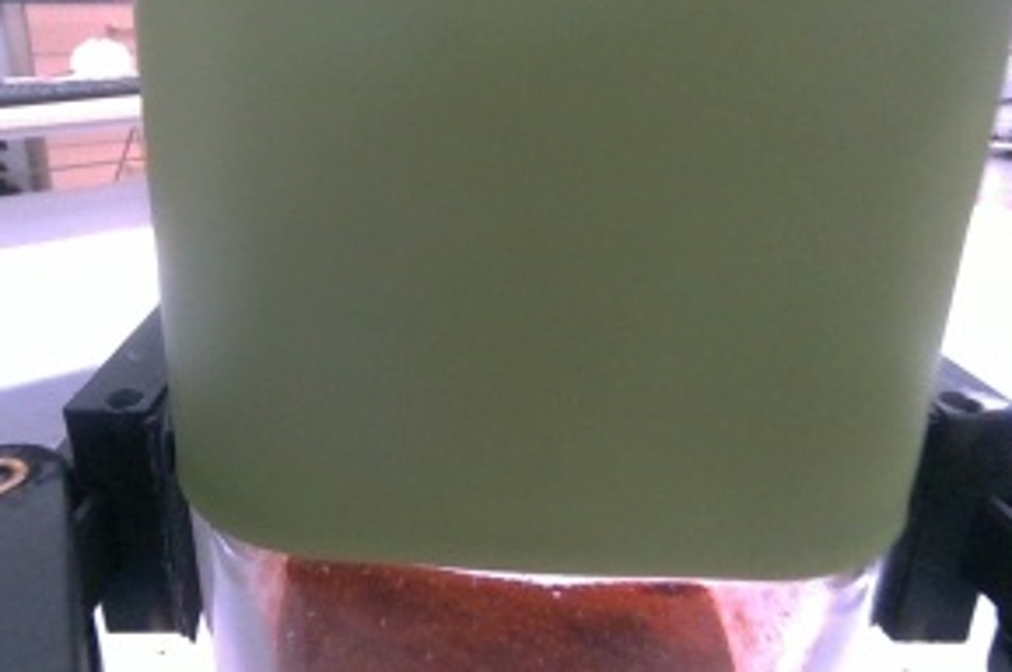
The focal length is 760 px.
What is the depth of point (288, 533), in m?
0.050
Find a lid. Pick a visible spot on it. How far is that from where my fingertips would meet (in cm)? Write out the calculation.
Where the fingertips would meet: pixel (493, 317), depth ≈ 11.4 cm
Lid: pixel (579, 197), depth ≈ 4.2 cm
Ahead = object depth - fingertip depth = 4.2 - 11.4 = -7.2 cm
Right of the fingertips ≈ -0.1 cm
Down from the fingertips ≈ -1.1 cm
Total distance = √(ahead² + right² + down²) = √((-7.2)² + (-0.1)² + (-1.1)²) = 7.3 cm
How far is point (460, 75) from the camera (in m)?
0.040
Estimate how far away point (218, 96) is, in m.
0.042
